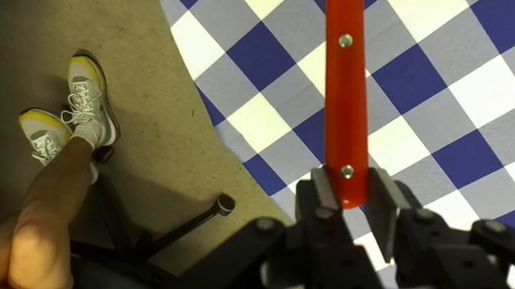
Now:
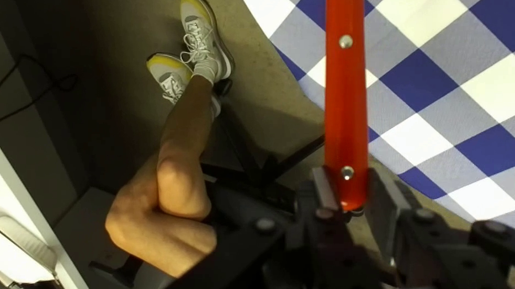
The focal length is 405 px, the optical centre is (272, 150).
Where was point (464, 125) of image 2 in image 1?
hidden
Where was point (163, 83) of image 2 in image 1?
[35, 141]
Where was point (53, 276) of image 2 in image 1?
out of view
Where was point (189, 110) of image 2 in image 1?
[65, 169]
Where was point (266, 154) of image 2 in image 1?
[141, 231]
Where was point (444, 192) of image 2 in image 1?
hidden
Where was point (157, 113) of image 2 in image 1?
[17, 178]
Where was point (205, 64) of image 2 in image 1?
[88, 127]
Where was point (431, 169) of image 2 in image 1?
hidden
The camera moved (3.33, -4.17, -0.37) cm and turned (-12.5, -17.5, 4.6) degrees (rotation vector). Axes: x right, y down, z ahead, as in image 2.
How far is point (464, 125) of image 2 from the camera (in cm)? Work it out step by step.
Match in image 1: hidden, so can't triangulate
Depth: about 32.5 cm
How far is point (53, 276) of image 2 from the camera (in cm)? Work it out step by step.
Match in image 1: out of view, so can't triangulate
Depth: about 106.1 cm
